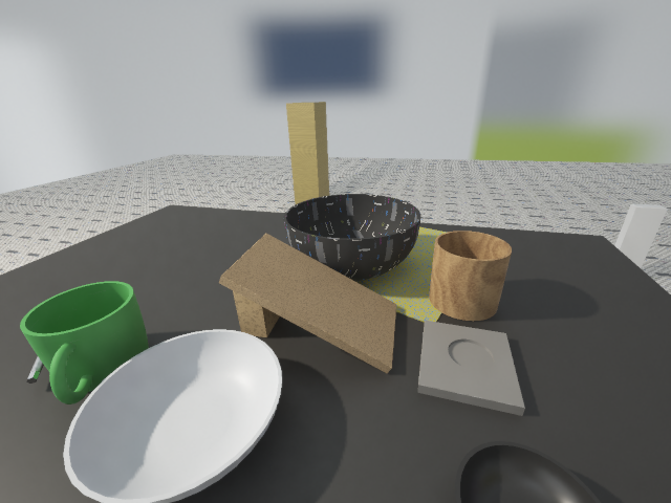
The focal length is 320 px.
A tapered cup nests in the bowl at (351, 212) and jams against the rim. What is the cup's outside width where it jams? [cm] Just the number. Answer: 19.7
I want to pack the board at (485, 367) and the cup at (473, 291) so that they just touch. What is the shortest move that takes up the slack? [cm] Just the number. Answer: 2.4
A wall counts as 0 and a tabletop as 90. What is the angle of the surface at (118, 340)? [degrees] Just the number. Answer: 2
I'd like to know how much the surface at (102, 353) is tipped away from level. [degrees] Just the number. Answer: 87
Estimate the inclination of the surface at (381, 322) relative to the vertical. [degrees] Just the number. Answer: 62
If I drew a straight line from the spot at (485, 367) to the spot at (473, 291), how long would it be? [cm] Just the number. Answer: 8.8
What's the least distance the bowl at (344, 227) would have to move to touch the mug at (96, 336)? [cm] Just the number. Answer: 19.4
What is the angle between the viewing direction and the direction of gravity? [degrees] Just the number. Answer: 64
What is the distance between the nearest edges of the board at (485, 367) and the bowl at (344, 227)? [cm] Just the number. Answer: 8.7
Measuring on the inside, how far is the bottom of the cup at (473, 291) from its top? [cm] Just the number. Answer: 7.5
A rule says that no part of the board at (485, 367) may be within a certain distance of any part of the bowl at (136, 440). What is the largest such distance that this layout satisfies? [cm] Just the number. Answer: 12.6
